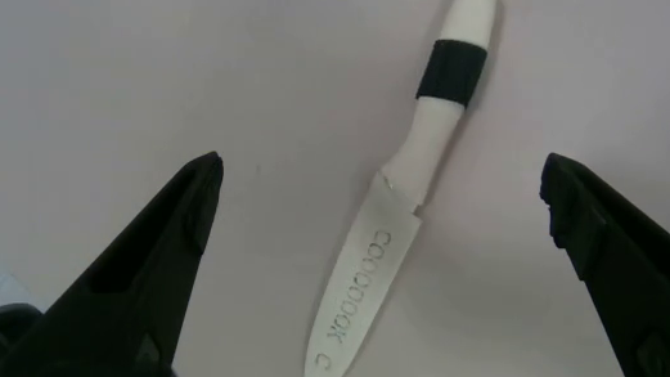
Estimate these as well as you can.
extra camera distance the surface at (x=181, y=95) compared to the surface at (x=457, y=224) ... 3 centimeters
extra camera distance the surface at (x=313, y=53) compared to the surface at (x=596, y=205) ... 11 centimeters
depth reading for the surface at (x=314, y=319) ... 21 centimeters
measured depth of the surface at (x=508, y=296) ... 18 centimeters
distance from the surface at (x=508, y=296) to the surface at (x=389, y=19) ... 14 centimeters
the surface at (x=389, y=19) camera distance ... 19 centimeters
est. distance the surface at (x=181, y=95) to the surface at (x=313, y=53) ... 7 centimeters
